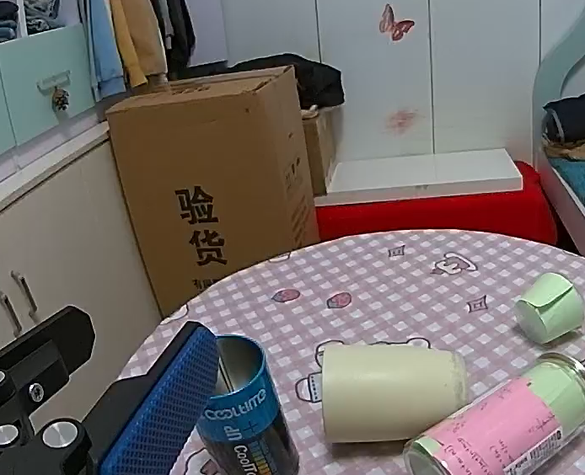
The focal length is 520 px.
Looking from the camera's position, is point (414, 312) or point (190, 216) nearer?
point (414, 312)

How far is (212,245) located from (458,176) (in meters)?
0.83

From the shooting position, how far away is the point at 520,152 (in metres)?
1.81

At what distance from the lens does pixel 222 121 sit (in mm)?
1198

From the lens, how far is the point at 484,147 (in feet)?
6.01

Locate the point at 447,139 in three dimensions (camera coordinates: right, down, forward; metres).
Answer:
(0.573, -0.366, 1.849)

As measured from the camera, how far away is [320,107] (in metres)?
1.67

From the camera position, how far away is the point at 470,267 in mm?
596

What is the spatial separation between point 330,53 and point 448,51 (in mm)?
427

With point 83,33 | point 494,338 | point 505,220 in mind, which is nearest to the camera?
point 494,338

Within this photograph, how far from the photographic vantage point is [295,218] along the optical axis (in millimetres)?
1386

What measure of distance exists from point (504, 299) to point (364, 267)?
7.27 inches

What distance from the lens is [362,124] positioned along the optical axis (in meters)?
1.88

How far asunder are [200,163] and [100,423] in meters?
1.21

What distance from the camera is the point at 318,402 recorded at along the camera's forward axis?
452 millimetres

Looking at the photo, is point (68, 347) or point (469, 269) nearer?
point (68, 347)

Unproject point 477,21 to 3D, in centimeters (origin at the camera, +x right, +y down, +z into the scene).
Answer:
(63.1, -76.3, 162.5)

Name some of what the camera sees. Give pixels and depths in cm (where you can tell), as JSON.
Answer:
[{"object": "cream cup", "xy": [390, 392], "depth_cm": 35.9}, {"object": "small green cup", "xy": [549, 308], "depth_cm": 42.0}, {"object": "tall cardboard box", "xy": [224, 180], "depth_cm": 127.7}, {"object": "pink-and-green glass jar", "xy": [507, 433]}, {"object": "blue steel cup", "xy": [247, 426], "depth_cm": 33.0}]
